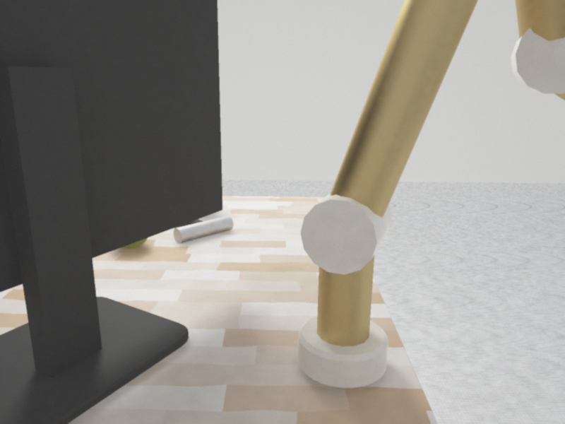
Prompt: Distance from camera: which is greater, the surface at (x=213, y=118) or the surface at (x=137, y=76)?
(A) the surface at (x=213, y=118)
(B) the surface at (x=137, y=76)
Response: (A) the surface at (x=213, y=118)

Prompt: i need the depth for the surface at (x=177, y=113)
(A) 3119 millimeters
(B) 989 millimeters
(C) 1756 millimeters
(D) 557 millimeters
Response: (D) 557 millimeters

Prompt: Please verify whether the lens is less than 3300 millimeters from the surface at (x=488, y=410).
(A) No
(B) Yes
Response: (B) Yes

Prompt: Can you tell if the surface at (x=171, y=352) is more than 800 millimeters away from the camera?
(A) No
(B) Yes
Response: (A) No

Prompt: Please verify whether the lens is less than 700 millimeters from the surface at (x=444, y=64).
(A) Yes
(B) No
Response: (A) Yes

